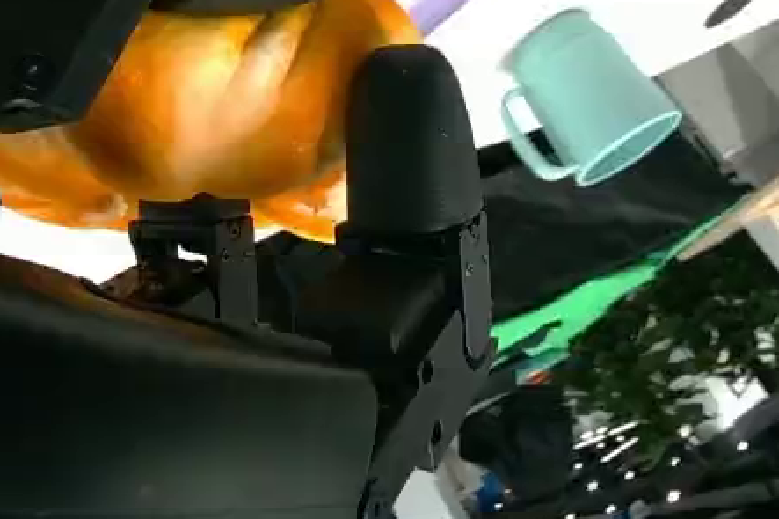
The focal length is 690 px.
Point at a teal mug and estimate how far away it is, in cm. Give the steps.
Position in the image: (602, 111)
Edge pixels: (517, 45), (628, 164)
Apparent size = sqrt((628 - 517)^2 + (164 - 45)^2) = 163 px
Actual size ≈ 10.9 cm
Distance from the camera = focal length * actual size / apparent size = 690 * 10.9 / 163 = 46.1 cm
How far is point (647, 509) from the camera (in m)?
4.698
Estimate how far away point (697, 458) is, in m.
4.702
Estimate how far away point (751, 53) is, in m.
1.744
